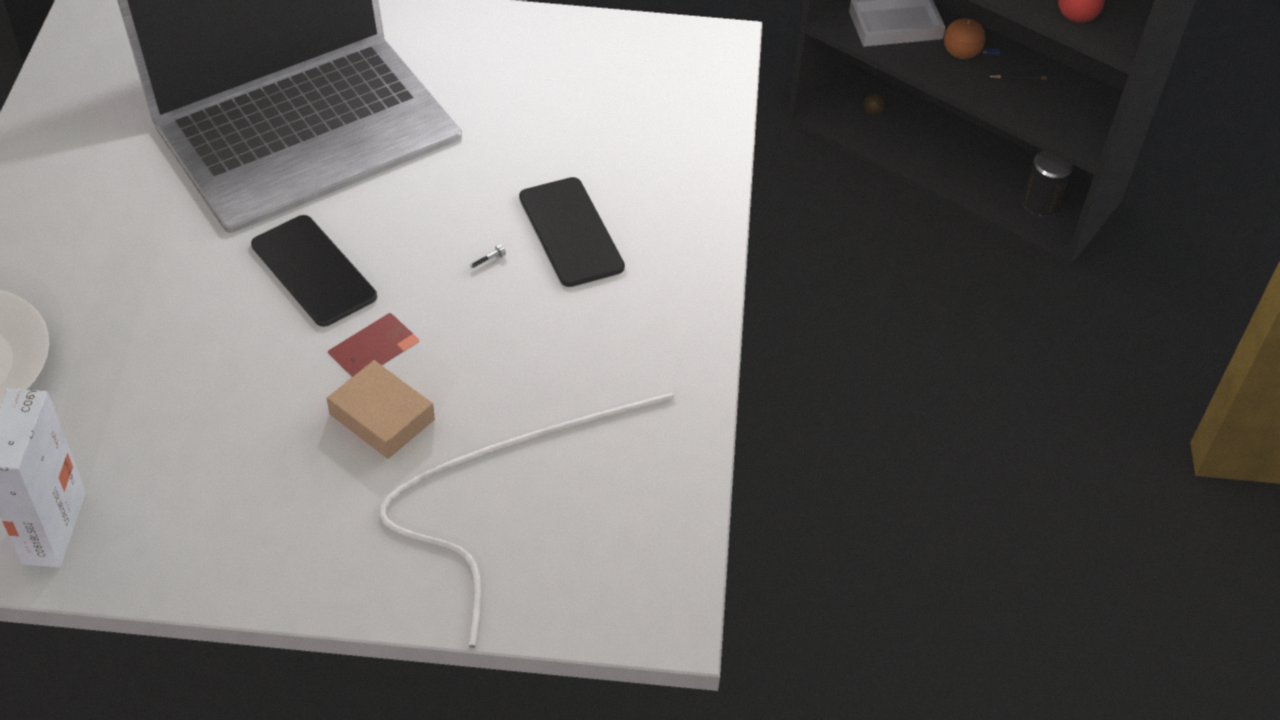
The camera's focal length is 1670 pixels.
- distance the phone @ x=314, y=270 to the box @ x=381, y=409: 0.2 m
- shallower of the laptop @ x=279, y=98 and the box @ x=381, y=409: the box
- straight-line distance the point at x=4, y=298 to the laptop @ x=279, y=98: 0.4 m
- the point at x=332, y=83 z distance from camera: 2.1 m
- farther from lens, the card @ x=373, y=344 or the point at x=359, y=43: the point at x=359, y=43
- excess range of the point at x=36, y=9 relative to the phone @ x=314, y=270: 1.4 m
- the point at x=1105, y=412 or the point at x=255, y=118 farther away: the point at x=1105, y=412
- the point at x=4, y=298 observed depth: 1.8 m
